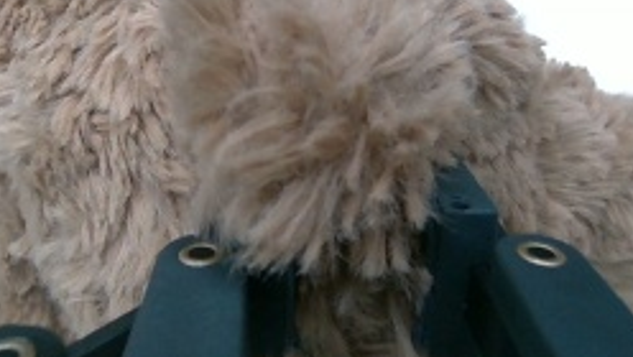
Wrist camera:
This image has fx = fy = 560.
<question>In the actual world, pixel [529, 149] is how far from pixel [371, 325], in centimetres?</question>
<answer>5.7 centimetres</answer>
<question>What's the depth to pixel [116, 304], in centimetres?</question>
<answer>9.9 centimetres</answer>
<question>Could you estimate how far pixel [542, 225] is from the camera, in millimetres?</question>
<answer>119 millimetres</answer>
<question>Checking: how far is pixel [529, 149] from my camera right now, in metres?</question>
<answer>0.120 metres</answer>
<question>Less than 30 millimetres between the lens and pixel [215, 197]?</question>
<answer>no</answer>
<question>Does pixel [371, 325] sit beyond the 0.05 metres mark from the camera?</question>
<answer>yes</answer>
